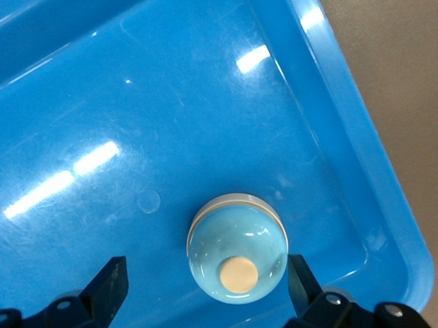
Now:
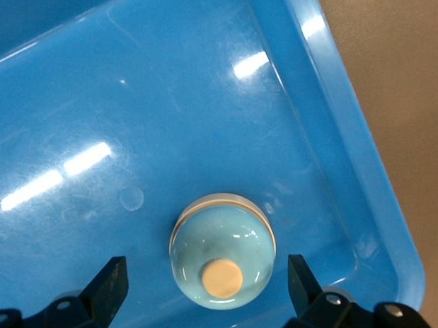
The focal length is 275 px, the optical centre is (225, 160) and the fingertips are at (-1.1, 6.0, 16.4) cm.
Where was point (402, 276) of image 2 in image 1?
[411, 267]
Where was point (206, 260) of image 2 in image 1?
[223, 258]
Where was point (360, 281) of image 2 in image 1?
[371, 273]
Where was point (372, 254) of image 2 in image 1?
[382, 247]
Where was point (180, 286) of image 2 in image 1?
[199, 283]
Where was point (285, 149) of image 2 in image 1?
[290, 141]
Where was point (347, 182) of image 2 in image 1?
[351, 171]
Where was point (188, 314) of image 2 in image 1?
[206, 308]
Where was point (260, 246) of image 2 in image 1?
[272, 243]
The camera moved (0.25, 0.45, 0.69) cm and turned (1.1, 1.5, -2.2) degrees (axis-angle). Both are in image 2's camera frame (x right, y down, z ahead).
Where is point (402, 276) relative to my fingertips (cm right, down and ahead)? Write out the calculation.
Match in image 1: (411, 267)
Lens distortion: small
Without the rotation = (411, 267) rotated by (-1.1, -1.5, 2.2) degrees = (398, 278)
Parallax in x = 398 - 402 = -4 px, too small to triangulate
Depth by eye: about 14.7 cm
Right of the camera: about 9.6 cm
Down from the camera: about 6.3 cm
Offset = (right, down, depth) - fingertips = (9.6, 6.3, 14.7) - (-1.1, 6.0, 16.4) = (10.7, 0.3, -1.7) cm
Would closing now pinch that exact spot? no
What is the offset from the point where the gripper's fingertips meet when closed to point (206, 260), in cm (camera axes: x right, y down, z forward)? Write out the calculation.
Match in image 1: (223, 258)
Lens distortion: small
Without the rotation = (223, 258) rotated by (-1.1, -1.5, 2.2) degrees = (212, 264)
Parallax in x = 212 - 206 = 6 px, too small to triangulate
Depth by eye: about 13.7 cm
Right of the camera = (x - centre x) * depth / focal length = (206 - 225) * 13.7 / 275 = -0.9 cm
Down from the camera = (y - centre y) * depth / focal length = (260 - 160) * 13.7 / 275 = 5.0 cm
Offset = (right, down, depth) - fingertips = (-0.9, 5.0, 13.7) - (-1.1, 6.0, 16.4) = (0.2, -1.0, -2.7) cm
Would closing now pinch that exact spot? maybe
